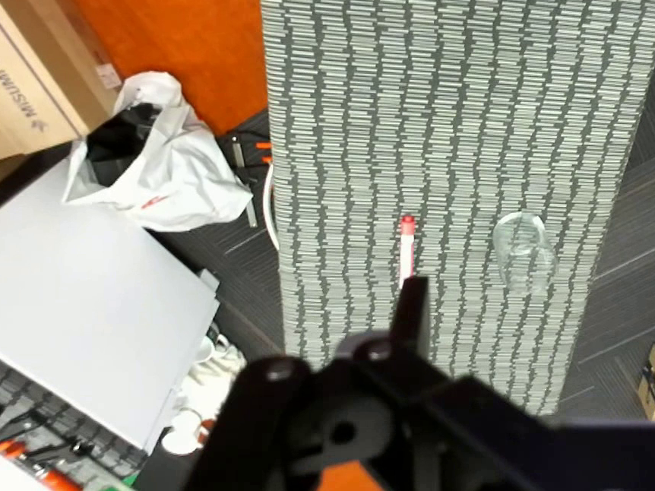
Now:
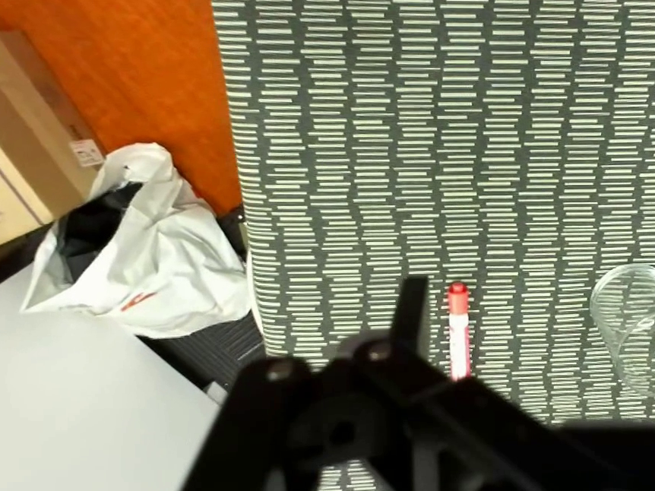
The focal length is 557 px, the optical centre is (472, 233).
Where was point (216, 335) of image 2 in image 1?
[208, 232]
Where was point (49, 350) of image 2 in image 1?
[80, 234]
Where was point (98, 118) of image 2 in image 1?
[115, 46]
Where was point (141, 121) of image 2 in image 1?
[153, 52]
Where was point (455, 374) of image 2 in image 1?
[402, 273]
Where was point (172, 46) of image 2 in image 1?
out of view
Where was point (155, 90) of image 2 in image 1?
[167, 27]
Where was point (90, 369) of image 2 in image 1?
[112, 252]
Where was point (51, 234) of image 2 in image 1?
[83, 143]
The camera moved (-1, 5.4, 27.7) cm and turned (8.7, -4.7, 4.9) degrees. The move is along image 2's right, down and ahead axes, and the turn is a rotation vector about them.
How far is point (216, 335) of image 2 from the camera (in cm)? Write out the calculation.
In image 1: (208, 232)
Lens distortion: small
With the camera's turn undone = (208, 232) rotated by (-8.7, 4.7, -4.9) degrees = (263, 336)
Disparity in x = 263 − 216 = 47 px
Pixels from centre = 263 − 472 = -209 px
Depth = (focal length × move right − pixels from centre × move ahead) / disparity = (557 × (-1) − (-209) × 27.7) / 47 = (-557 − (-5789.3)) / 47 = 5232.3 / 47 = 111.3 cm
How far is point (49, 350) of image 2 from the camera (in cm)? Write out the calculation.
In image 1: (80, 234)
Lens distortion: small
With the camera's turn undone = (80, 234) rotated by (-8.7, 4.7, -4.9) degrees = (144, 348)
Disparity in x = 144 − 49 = 95 px
Pixels from centre = 144 − 472 = -328 px
Depth = (focal length × move right − pixels from centre × move ahead) / disparity = (557 × (-1) − (-328) × 27.7) / 95 = (-557 − (-9085.6)) / 95 = 8528.6 / 95 = 89.8 cm
